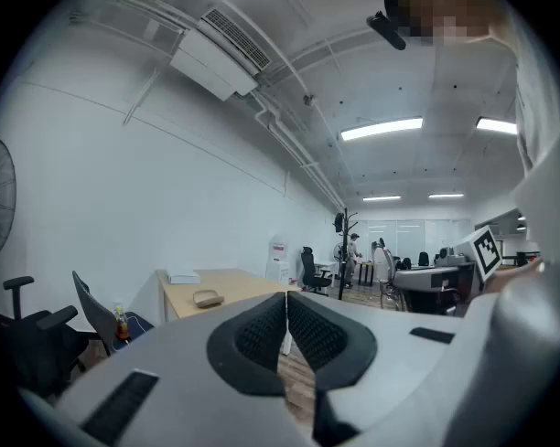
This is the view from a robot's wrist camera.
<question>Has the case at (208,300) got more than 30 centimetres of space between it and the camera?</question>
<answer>yes</answer>
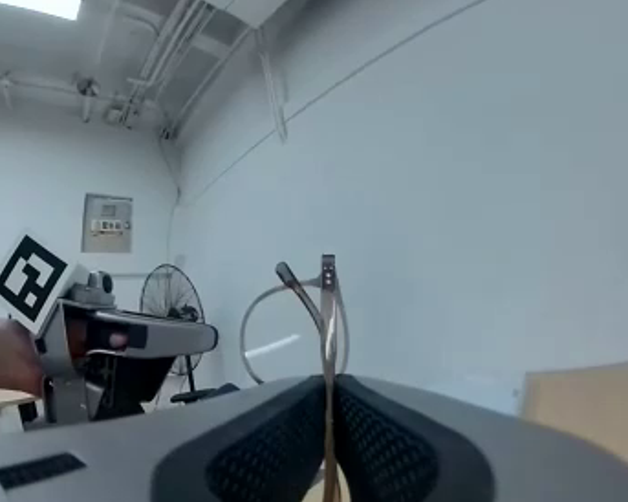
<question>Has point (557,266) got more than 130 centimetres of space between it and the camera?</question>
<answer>no</answer>
